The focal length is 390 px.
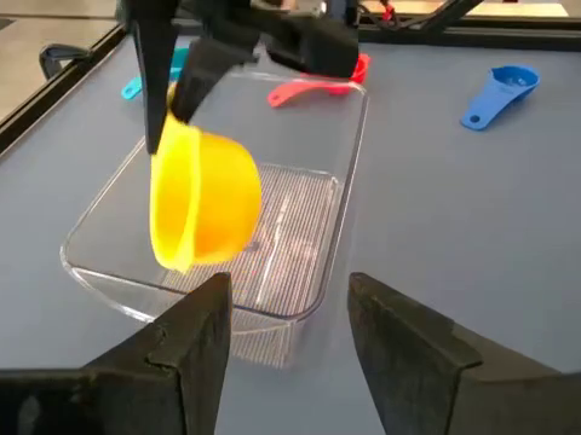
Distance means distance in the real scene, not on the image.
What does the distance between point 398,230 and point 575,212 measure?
0.540ft

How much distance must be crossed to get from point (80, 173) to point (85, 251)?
12.0 cm

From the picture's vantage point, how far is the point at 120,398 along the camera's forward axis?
38mm

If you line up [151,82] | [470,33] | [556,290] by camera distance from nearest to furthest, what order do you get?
1. [151,82]
2. [556,290]
3. [470,33]

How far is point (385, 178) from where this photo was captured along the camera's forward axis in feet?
1.353

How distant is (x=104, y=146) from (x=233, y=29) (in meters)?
0.311

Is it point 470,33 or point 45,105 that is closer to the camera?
point 45,105

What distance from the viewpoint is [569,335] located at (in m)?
0.298

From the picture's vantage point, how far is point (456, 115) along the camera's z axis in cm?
48.9

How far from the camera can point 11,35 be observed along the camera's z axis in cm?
294.8

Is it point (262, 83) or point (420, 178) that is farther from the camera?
point (262, 83)

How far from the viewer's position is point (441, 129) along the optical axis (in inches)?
18.51

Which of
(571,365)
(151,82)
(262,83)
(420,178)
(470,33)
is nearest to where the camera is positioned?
(151,82)

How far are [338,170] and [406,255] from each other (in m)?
0.121

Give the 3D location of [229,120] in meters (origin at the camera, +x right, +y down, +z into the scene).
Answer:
(-0.077, -0.121, 0.484)

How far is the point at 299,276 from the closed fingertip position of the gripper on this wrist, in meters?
0.219

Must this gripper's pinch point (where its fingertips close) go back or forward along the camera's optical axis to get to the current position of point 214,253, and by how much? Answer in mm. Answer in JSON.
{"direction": "forward", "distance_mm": 87}

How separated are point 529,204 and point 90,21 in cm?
369.0

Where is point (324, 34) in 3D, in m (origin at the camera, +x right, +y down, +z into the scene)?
(0.018, -0.098, 0.213)

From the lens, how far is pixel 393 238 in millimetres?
358

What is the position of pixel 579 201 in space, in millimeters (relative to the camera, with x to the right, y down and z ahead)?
(270, -15, 391)

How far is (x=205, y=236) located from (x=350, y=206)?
220 mm

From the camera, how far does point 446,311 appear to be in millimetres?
309

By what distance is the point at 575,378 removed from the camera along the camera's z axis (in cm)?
4.2

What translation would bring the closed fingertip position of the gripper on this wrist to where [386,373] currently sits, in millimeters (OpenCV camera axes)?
(20, 12, -27)

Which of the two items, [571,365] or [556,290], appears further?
[556,290]

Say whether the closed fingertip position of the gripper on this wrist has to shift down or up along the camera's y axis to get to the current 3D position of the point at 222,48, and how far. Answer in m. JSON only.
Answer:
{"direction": "up", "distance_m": 0.108}
